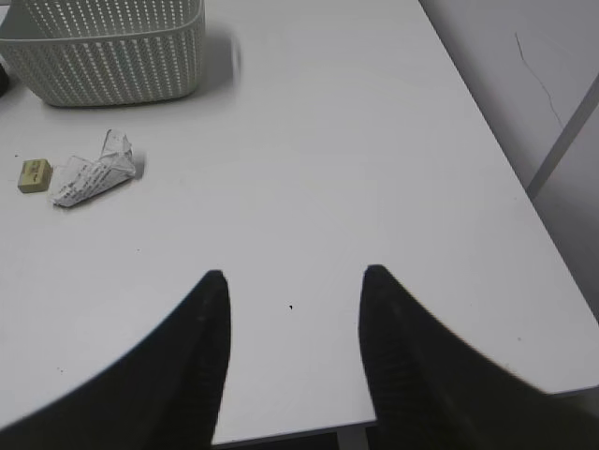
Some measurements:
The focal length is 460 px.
450 millimeters forward along the gripper axis — would that still leave it short of the waste paper at column 94, row 172? Answer yes or no.
No
900 millimeters forward along the gripper axis — would that still leave it short of the perforated basket at column 107, row 48? Answer yes or no.
No
How far do the fingertips need to slide left or right to match up with the waste paper at column 94, row 172? In millimeters, please.
Left: 177 millimeters
